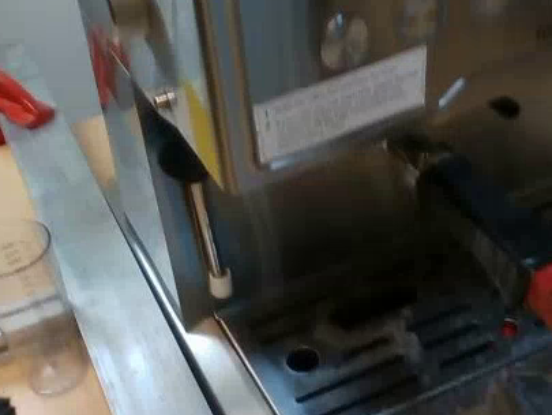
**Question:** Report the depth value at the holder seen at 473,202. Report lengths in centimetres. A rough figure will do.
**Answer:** From the viewpoint of this photo, the holder seen at 473,202 is 33 centimetres away.

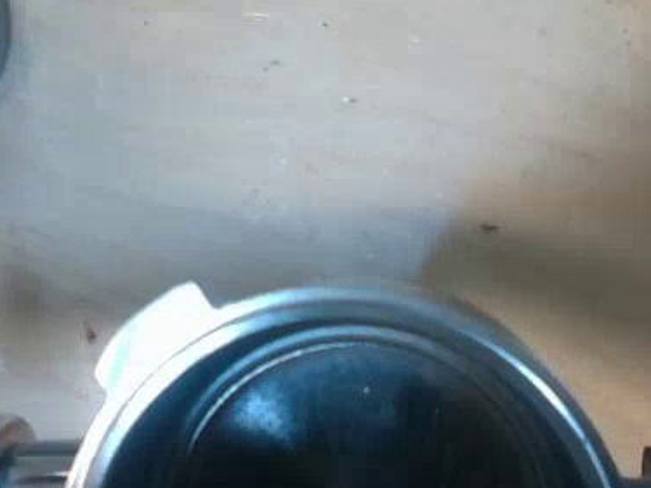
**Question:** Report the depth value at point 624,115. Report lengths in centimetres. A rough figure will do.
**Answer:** From the viewpoint of this photo, point 624,115 is 23 centimetres away.

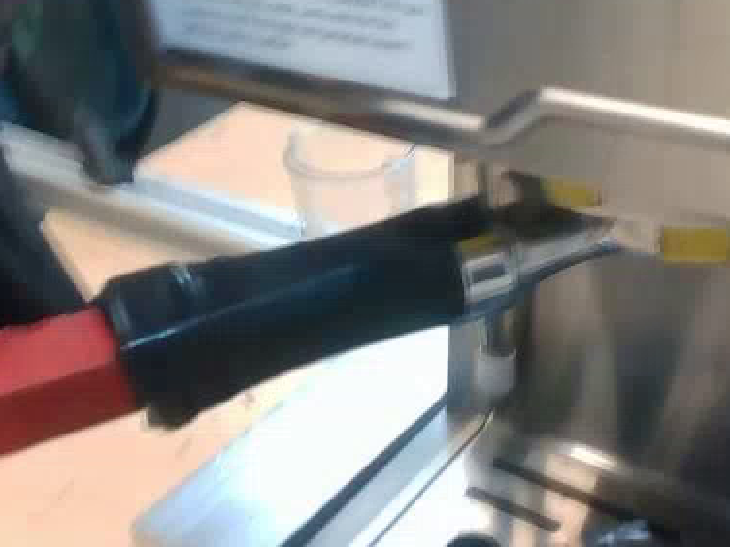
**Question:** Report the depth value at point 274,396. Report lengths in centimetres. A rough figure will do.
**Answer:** From the viewpoint of this photo, point 274,396 is 52 centimetres away.

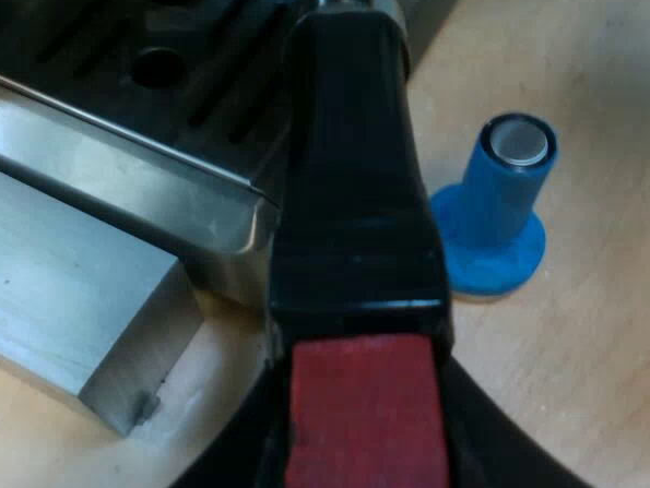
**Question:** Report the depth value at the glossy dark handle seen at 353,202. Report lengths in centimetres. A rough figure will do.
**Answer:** From the viewpoint of this photo, the glossy dark handle seen at 353,202 is 10 centimetres away.

